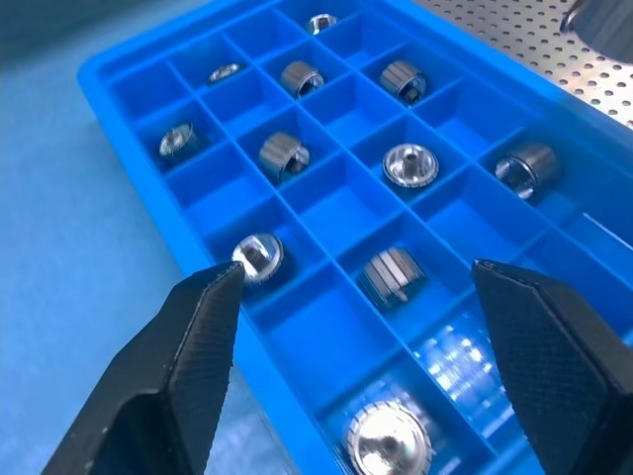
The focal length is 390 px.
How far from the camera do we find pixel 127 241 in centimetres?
26.3

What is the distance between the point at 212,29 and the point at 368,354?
0.894 ft

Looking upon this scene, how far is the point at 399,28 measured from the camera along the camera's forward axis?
0.282 m

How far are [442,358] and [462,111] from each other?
175 mm

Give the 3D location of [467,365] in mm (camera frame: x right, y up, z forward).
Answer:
(76, -63, 193)

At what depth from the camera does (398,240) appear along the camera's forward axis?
0.751 ft

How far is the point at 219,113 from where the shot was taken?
29.0cm

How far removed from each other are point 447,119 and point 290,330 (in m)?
0.187

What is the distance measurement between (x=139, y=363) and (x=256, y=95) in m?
0.271

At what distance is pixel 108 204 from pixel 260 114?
0.133 m

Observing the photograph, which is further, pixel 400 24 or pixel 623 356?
pixel 400 24

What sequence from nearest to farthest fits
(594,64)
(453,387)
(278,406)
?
1. (278,406)
2. (453,387)
3. (594,64)

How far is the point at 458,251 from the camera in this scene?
0.226 m

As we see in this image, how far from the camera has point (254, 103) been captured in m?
0.301

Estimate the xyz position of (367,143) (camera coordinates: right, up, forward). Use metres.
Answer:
(0.032, 0.061, 0.245)

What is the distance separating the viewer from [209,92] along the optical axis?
278mm

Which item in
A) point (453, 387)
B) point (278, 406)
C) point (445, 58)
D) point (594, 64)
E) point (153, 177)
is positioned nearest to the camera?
point (278, 406)

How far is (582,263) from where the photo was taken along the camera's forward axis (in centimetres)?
19.0

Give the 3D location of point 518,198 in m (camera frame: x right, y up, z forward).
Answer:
(0.108, 0.023, 0.205)

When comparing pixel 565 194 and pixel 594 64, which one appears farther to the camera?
pixel 594 64

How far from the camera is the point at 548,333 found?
0.228ft

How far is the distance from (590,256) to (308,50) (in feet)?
0.780

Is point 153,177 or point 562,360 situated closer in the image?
point 562,360
